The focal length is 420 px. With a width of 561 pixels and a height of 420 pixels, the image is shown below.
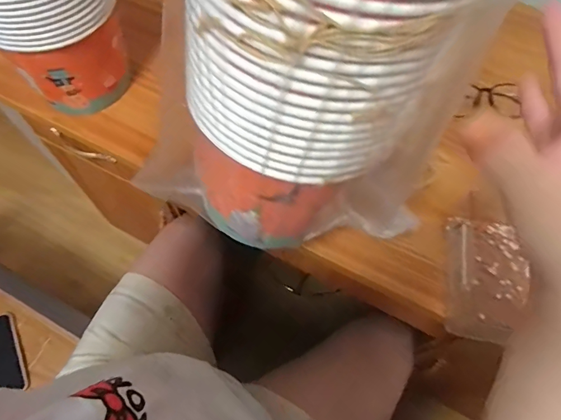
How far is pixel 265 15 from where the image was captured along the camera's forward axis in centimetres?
19.2

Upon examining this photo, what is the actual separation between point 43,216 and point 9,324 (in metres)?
0.57

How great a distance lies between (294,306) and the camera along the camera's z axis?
1.25m

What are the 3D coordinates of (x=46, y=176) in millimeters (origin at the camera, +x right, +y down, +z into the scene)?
(-692, -99, 1204)

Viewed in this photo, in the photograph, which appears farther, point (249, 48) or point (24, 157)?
point (24, 157)

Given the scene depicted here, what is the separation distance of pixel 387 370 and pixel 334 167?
1.687 feet

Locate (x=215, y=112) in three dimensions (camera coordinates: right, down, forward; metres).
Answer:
(-0.041, -0.061, 0.258)

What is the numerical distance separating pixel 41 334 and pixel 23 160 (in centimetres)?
60.0

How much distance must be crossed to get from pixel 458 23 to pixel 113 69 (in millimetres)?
472

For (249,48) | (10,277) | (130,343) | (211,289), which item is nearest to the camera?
(249,48)

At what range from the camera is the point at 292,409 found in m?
0.60

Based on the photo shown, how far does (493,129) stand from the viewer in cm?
16.2

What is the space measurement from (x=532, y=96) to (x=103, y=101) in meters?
0.51

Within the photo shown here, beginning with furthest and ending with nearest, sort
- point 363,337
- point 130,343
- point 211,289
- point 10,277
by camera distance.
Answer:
point 10,277
point 211,289
point 363,337
point 130,343

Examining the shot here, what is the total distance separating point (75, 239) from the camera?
1298mm

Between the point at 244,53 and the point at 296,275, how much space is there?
106.7cm

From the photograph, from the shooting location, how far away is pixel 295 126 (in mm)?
241

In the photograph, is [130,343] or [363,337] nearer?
[130,343]

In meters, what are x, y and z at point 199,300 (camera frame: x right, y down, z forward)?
(-0.168, 0.187, 0.855)

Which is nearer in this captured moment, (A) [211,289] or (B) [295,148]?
(B) [295,148]

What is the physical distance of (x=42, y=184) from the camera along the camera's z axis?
120.7cm

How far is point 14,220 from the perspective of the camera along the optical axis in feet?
4.02

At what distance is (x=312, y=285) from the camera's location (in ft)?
4.05
